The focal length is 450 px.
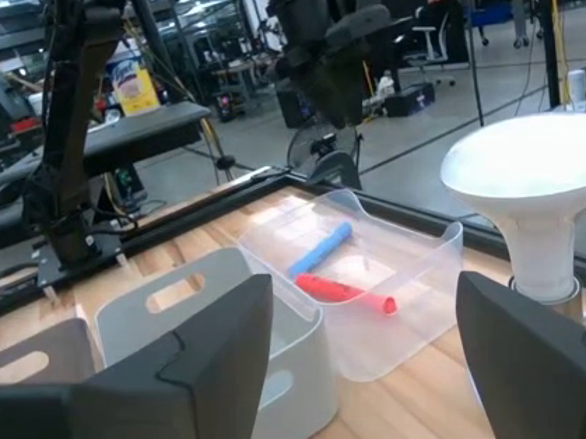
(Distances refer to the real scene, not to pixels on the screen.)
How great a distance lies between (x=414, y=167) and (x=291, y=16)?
2457 millimetres

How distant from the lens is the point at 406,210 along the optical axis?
1.869ft

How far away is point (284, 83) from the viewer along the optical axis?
0.508 meters

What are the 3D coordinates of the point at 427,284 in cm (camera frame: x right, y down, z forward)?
(10.3, 5.0, 34.0)

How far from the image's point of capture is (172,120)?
1.174 m

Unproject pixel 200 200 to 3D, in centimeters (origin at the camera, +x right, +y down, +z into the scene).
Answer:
(-17.3, -3.6, 87.5)

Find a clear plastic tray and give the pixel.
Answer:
(420, 295)

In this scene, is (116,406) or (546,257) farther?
(546,257)

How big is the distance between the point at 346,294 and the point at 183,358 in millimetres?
369

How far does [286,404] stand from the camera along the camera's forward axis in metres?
0.292

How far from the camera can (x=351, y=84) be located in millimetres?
460

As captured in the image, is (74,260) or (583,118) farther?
(74,260)

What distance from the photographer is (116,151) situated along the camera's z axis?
1.105 meters

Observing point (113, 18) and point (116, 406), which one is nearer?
point (116, 406)

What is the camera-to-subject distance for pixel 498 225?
236mm

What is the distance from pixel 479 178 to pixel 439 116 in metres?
3.629

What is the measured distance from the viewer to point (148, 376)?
6.1 cm

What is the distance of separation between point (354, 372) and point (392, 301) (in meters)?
0.063
